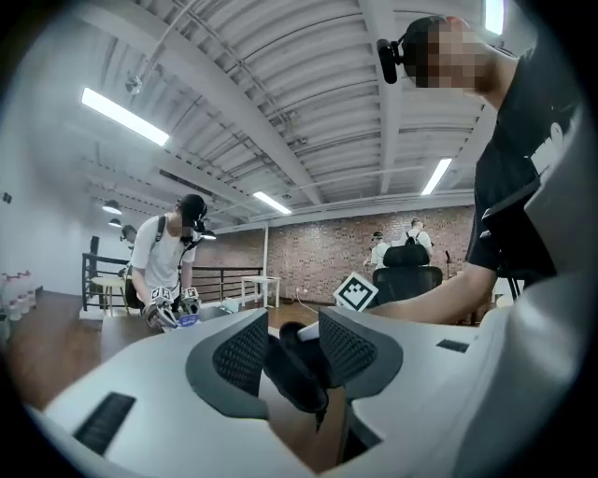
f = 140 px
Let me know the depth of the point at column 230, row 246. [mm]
5477 millimeters.
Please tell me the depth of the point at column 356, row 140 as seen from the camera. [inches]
75.9 inches.
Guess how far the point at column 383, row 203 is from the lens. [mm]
3311 millimeters.
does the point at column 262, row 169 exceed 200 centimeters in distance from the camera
Yes.
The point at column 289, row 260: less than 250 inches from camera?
Yes.
